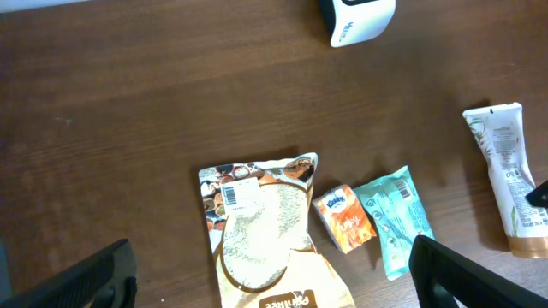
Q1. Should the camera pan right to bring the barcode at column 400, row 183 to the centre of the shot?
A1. yes

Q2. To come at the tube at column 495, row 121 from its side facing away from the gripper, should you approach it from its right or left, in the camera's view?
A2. right

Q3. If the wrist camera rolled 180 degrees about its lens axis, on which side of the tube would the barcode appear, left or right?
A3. right

